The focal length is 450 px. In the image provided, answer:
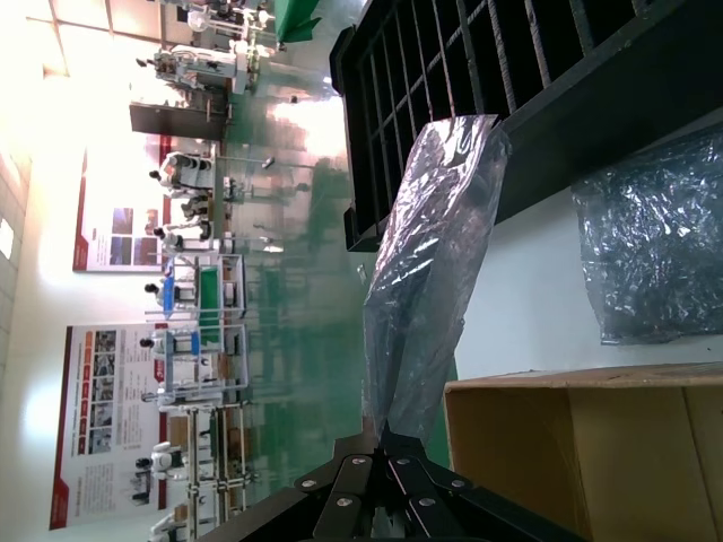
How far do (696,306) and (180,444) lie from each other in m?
6.621

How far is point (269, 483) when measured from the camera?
16.800ft

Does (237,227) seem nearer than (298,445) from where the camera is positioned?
No

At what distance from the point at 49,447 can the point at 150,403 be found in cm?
133.6

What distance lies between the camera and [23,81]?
6099mm

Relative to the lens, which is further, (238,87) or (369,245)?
(238,87)

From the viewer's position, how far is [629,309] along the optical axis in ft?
1.296

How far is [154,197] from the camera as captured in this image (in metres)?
7.116

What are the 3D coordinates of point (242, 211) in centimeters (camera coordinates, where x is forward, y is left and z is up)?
(700.3, 183.5, 90.4)

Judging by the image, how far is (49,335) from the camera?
621.7 cm

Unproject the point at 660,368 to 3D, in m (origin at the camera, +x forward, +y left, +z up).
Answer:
(0.327, -0.225, -0.074)

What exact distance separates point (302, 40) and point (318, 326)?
2510 millimetres

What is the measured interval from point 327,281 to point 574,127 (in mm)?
3371

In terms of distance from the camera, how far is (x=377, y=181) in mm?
629

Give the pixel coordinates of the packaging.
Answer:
(435, 261)

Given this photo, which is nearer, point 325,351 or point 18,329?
point 325,351

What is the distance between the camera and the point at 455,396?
411 mm

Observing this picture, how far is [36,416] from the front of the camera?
594.9 centimetres
